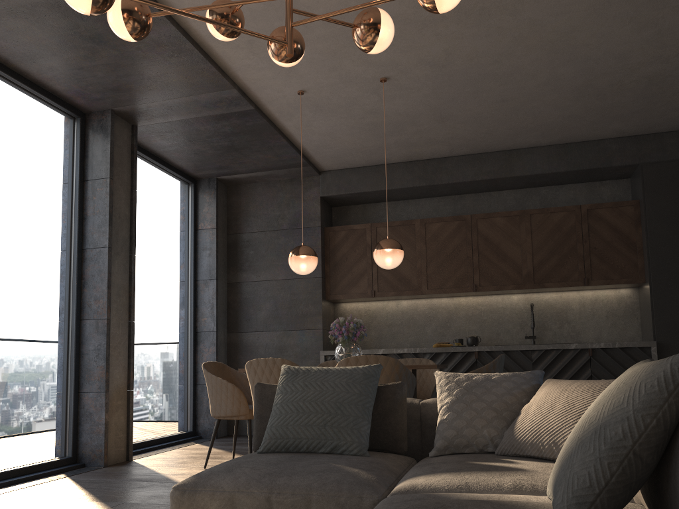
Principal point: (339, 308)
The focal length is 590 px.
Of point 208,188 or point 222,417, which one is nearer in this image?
point 222,417

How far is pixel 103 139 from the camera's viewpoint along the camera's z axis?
16.4 feet

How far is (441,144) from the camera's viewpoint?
6090 millimetres

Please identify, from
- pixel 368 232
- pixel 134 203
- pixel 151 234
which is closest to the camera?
pixel 134 203

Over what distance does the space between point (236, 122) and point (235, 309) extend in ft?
7.84

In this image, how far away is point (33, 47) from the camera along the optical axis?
4044 millimetres

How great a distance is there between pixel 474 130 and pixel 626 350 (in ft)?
8.61

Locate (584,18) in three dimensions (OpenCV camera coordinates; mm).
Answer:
(1640, -1942, 3920)

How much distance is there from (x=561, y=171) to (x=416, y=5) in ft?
10.0

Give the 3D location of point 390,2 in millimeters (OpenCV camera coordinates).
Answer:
(326, -1936, 3712)

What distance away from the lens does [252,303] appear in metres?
6.94

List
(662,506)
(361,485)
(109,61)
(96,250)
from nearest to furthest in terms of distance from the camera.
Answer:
(662,506)
(361,485)
(109,61)
(96,250)

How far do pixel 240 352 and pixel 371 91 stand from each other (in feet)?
11.2

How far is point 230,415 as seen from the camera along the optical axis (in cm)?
451

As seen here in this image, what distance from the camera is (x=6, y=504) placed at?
11.4 ft

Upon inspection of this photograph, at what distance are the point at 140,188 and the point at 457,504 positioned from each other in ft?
17.0

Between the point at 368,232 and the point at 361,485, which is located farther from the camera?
the point at 368,232

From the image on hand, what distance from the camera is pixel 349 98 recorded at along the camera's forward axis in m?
5.02

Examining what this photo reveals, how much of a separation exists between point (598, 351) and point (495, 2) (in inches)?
139

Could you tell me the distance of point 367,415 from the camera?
264 centimetres

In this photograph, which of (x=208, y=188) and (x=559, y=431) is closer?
(x=559, y=431)

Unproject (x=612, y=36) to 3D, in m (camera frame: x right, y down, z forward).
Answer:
(1.93, -1.92, 4.15)

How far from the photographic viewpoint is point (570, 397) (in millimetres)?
2327
